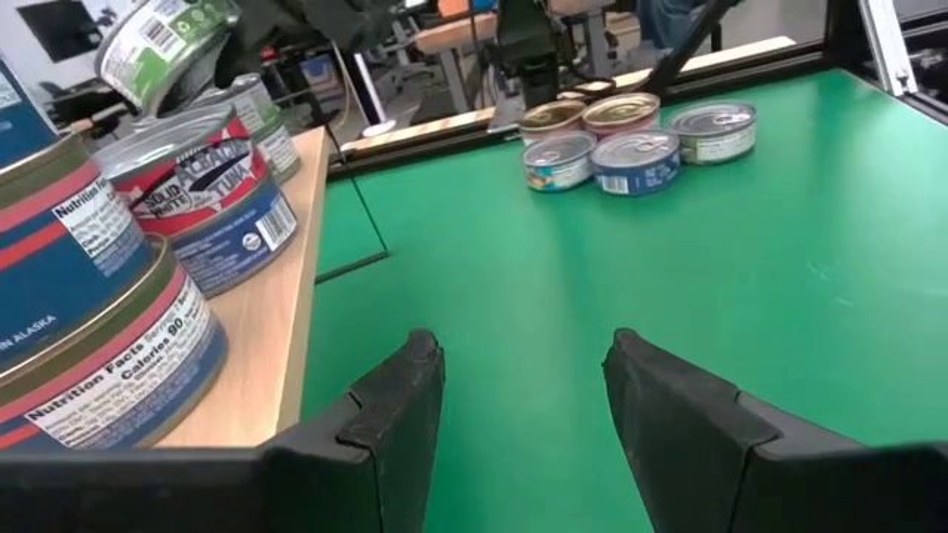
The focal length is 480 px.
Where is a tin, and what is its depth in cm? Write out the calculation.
Location: (637, 157)
Edges: (593, 162), (679, 162)
Apparent span = 679 - 593 = 86 px
Real span ≈ 8.1 cm
Distance from the camera = focal length · real span / apparent span = 480 · 8.1 / 86 = 45.2 cm
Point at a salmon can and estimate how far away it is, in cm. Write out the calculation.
Location: (619, 113)
Edges: (584, 121), (658, 107)
Apparent span = √((658 - 584)² + (121 - 107)²) = 75 px
Real span ≈ 8.0 cm
Distance from the camera = focal length · real span / apparent span = 480 · 8.0 / 75 = 51.2 cm
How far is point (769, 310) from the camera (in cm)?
31.2
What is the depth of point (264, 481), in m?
0.035
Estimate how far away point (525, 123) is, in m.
0.597
